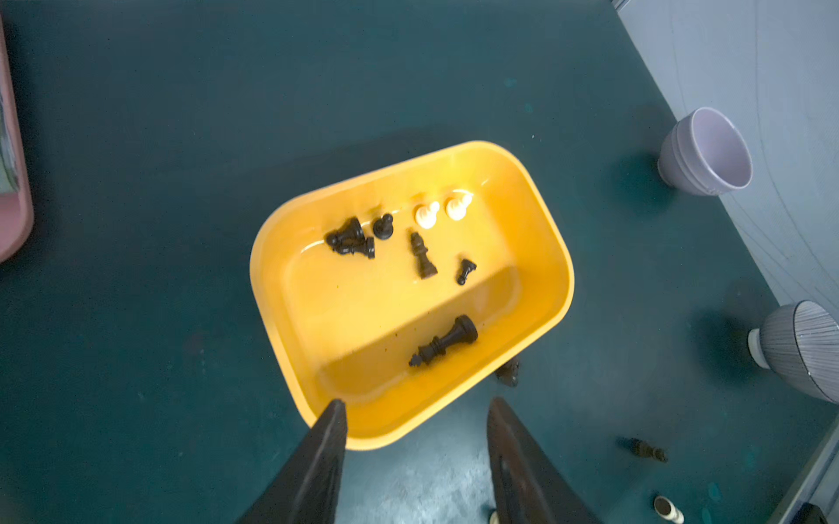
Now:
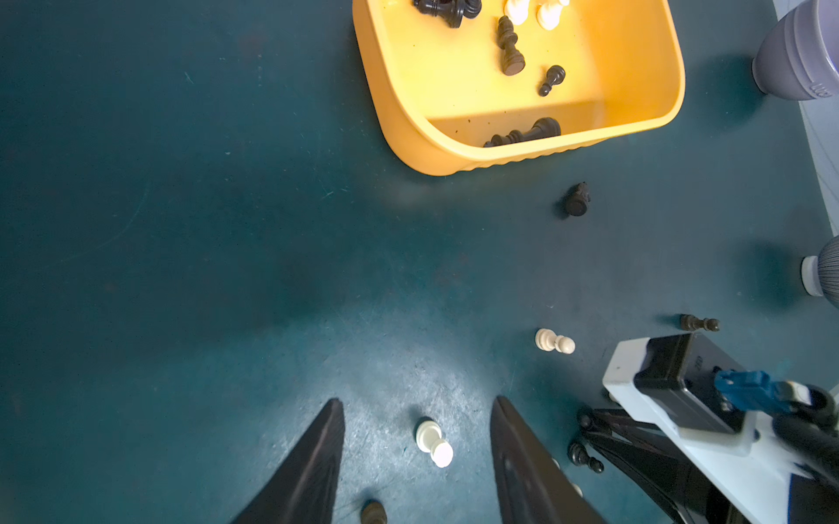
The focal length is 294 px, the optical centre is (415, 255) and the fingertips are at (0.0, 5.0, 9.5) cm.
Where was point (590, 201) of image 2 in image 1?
[519, 366]
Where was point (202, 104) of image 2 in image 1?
[154, 416]
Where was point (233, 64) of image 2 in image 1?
[179, 368]
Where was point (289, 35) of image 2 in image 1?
[227, 322]
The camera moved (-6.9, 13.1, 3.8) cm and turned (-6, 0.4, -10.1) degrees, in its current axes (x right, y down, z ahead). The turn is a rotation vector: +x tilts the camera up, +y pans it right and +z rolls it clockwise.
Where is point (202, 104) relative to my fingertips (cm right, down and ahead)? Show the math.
Same point in image 1: (154, 416)
Lens distortion: small, but non-square pixels can throw off triangulation
Depth by eye ≈ 16.9 cm
Right of the camera ≈ -12.3 cm
Down from the camera ≈ -8.2 cm
Offset = (right, down, depth) - fingertips = (-12.3, -8.2, 16.9) - (0.0, 5.0, 9.5) = (-12.3, -13.2, 7.4) cm
Would the fingertips close on that exact spot? no
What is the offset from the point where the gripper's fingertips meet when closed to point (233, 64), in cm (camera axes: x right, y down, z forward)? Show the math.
Same point in image 1: (179, 368)
Lens distortion: small, but non-square pixels can throw off triangulation
Depth by eye ≈ 17.6 cm
Right of the camera ≈ -10.9 cm
Down from the camera ≈ -10.7 cm
Offset = (right, down, depth) - fingertips = (-10.9, -10.7, 17.6) - (0.0, 5.0, 9.5) = (-10.9, -15.7, 8.1) cm
Would the fingertips close on that exact spot? no
